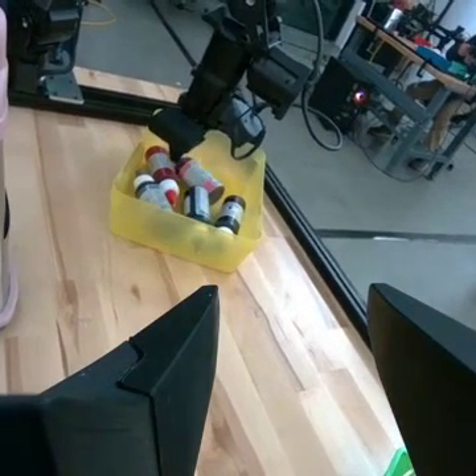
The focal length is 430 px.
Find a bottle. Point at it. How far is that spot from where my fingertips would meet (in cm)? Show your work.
Where the fingertips would meet: at (303, 308), depth ~ 10.9 cm
Bottle: at (195, 176), depth ~ 60.5 cm
Ahead = object depth - fingertip depth = 60.5 - 10.9 = 49.6 cm
Right of the fingertips ~ -10.3 cm
Down from the fingertips ~ -10.0 cm
Straight-line distance = sqrt(ahead**2 + right**2 + down**2) = sqrt(49.6**2 + (-10.3)**2 + (-10.0)**2) = 51.6 cm
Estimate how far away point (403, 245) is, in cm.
268.8
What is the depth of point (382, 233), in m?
2.68
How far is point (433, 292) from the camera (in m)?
2.40
